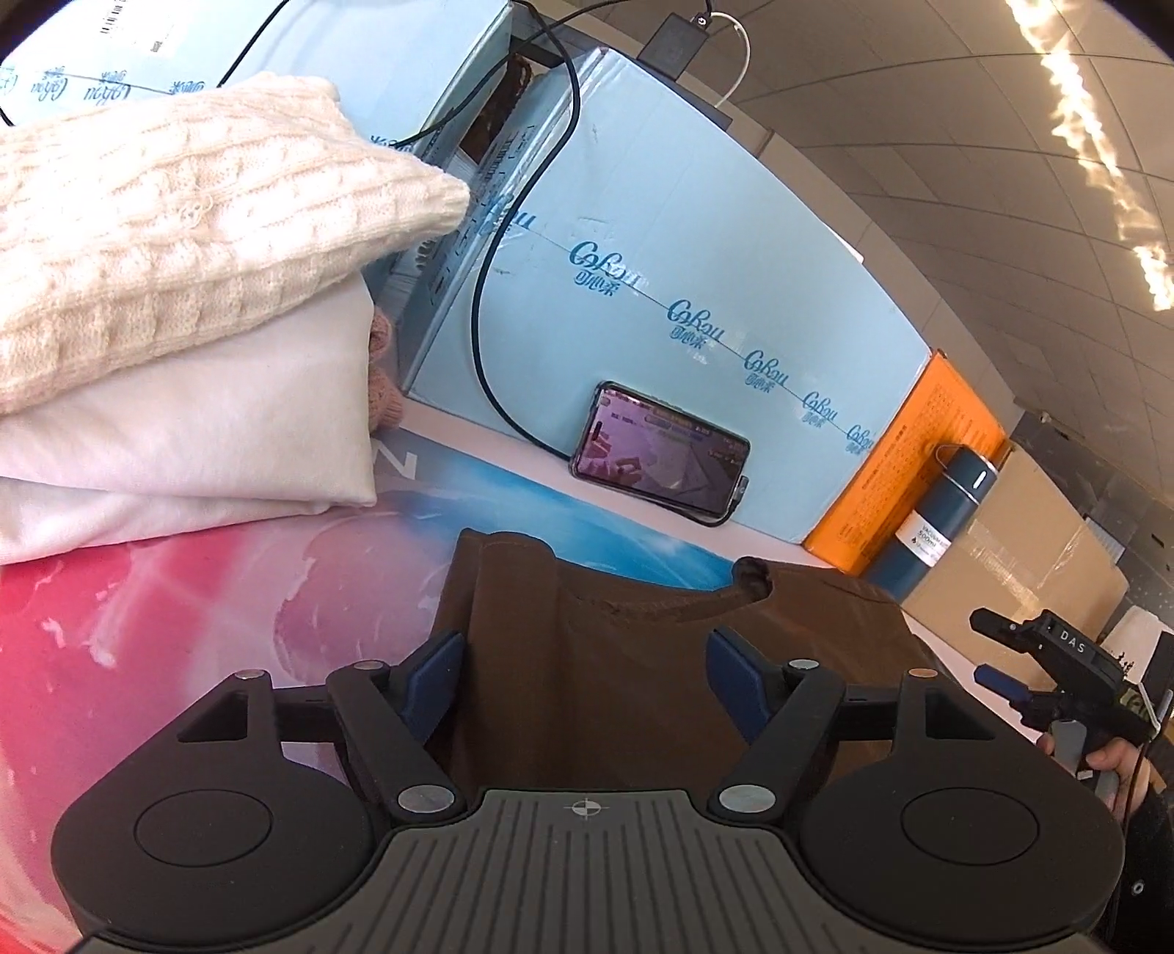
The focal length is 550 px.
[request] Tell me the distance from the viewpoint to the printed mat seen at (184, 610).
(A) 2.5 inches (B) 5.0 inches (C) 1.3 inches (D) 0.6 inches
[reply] (B)
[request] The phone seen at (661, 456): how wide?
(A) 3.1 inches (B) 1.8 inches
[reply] (A)
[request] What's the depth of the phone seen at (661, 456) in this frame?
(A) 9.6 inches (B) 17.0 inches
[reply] (B)
